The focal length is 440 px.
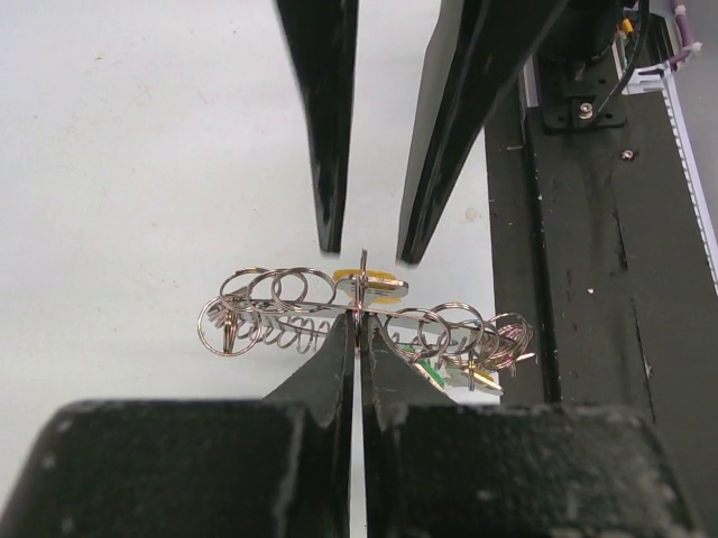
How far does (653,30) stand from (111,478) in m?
0.555

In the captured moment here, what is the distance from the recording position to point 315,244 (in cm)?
39.8

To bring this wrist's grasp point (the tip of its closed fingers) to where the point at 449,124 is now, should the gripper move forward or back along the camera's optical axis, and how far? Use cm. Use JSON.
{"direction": "back", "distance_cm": 6.2}

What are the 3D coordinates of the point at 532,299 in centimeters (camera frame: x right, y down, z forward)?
(13.7, 2.2, 35.4)

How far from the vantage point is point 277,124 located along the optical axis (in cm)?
45.8

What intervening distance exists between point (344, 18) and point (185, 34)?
1.857 feet

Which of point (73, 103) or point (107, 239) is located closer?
point (107, 239)

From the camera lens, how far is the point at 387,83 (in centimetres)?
45.4

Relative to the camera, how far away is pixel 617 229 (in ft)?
1.171

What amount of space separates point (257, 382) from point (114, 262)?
0.198m

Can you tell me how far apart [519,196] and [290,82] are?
0.275 metres

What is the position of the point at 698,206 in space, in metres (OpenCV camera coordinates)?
(0.273, -0.054, 0.353)

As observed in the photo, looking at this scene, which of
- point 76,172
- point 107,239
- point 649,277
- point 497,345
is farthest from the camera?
point 76,172

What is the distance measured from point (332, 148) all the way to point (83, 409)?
71mm

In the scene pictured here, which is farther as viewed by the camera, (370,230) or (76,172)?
(76,172)

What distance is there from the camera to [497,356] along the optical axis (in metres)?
0.187

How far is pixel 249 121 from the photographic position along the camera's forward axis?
18.34 inches

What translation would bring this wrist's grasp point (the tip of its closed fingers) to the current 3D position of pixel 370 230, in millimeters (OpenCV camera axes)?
(9, -55, 245)

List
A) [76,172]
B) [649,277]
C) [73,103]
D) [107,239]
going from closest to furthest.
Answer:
[649,277]
[107,239]
[76,172]
[73,103]

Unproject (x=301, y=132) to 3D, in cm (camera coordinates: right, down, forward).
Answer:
(-6.3, -14.3, 44.9)

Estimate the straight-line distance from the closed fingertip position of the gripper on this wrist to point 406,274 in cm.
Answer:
22.9

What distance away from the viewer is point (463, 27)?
0.076 metres

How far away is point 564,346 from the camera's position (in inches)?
13.03

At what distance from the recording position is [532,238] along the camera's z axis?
0.374 m

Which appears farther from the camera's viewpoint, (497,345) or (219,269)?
(219,269)

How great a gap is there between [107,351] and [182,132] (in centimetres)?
24.2

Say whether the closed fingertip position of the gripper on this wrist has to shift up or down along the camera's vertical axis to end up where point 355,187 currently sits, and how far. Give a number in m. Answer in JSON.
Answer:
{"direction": "up", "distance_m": 0.098}
